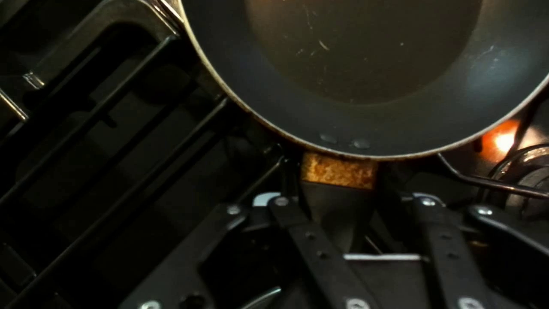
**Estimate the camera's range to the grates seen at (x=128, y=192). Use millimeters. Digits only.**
195

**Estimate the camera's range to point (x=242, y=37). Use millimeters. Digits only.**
175

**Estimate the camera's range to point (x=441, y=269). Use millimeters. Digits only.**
81

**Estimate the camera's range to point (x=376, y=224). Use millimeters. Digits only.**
227

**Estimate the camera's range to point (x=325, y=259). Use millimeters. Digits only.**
86

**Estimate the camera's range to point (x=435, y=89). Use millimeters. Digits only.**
179

